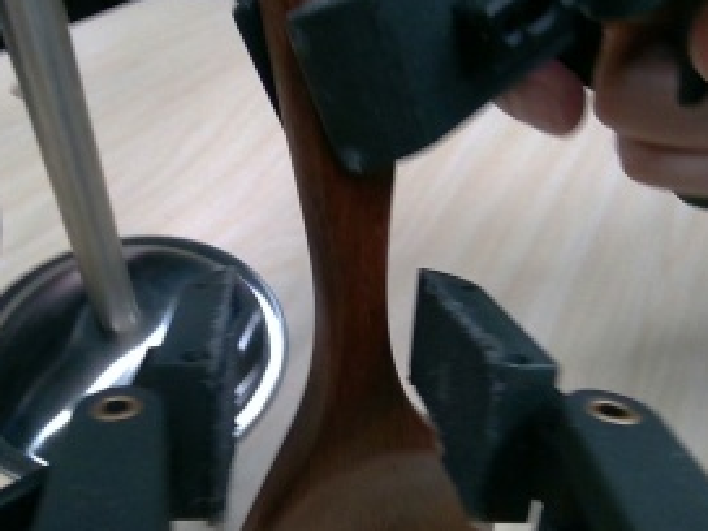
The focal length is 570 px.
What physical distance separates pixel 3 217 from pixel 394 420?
0.30 meters

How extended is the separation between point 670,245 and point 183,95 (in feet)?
1.15

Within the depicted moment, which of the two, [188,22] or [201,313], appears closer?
[201,313]

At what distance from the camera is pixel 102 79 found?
447 millimetres

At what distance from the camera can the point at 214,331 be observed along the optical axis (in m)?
0.08

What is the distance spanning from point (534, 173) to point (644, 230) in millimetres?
75

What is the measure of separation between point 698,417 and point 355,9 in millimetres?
258

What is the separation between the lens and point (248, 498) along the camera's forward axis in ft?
0.68

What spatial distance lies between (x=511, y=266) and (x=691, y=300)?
90 mm

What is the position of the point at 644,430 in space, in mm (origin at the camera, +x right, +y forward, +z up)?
(32, 68, -19)

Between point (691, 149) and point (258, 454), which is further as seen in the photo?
point (258, 454)

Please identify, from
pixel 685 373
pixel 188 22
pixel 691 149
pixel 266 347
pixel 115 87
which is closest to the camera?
pixel 691 149

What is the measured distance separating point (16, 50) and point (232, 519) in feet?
0.56

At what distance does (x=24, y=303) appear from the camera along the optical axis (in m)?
0.26

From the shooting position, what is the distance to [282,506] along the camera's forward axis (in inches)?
4.08

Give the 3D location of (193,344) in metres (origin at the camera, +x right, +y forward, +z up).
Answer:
(-0.022, 0.076, -0.011)

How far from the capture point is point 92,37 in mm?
506

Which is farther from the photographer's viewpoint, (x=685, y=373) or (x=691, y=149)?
(x=685, y=373)

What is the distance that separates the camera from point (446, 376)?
0.300ft

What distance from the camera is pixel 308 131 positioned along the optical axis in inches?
3.26

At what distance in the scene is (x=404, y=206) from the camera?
35.5cm

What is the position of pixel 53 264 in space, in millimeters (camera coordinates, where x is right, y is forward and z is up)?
(-157, 278, 1)

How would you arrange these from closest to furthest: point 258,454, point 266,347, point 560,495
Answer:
1. point 560,495
2. point 258,454
3. point 266,347
